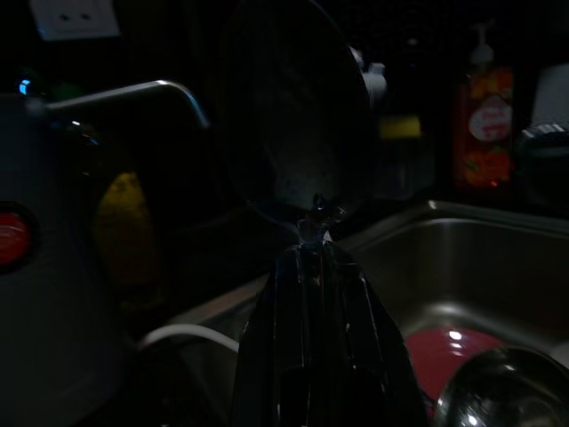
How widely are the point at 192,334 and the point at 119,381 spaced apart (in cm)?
10.4

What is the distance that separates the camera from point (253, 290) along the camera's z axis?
474 mm

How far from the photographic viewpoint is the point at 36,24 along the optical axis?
0.39m

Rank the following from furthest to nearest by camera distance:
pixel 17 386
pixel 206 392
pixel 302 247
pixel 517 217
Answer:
1. pixel 517 217
2. pixel 206 392
3. pixel 17 386
4. pixel 302 247

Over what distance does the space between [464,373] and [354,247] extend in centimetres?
22.1

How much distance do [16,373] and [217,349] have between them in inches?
8.08

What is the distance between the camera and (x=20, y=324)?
249mm

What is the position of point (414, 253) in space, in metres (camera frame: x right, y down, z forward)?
(0.232, 0.067, 0.620)

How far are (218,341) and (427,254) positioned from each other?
0.40 metres

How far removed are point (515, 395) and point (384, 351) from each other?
421 mm

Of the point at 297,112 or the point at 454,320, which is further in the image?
the point at 454,320

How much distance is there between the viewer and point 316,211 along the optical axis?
11.9 cm

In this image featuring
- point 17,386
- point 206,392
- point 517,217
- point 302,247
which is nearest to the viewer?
point 302,247

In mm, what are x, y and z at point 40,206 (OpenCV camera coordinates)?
(-171, -6, 252)

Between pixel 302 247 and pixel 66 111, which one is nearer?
pixel 302 247

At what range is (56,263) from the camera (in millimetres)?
261

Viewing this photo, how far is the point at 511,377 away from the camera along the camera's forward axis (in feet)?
1.26

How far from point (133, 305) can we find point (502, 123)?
2.160 ft

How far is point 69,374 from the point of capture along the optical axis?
275 millimetres

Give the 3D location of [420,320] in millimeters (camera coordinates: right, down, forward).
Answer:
(246, 188, 631)

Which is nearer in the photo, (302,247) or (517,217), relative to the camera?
(302,247)

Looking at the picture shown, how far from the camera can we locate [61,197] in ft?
0.88

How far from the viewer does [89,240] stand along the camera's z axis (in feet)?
0.98
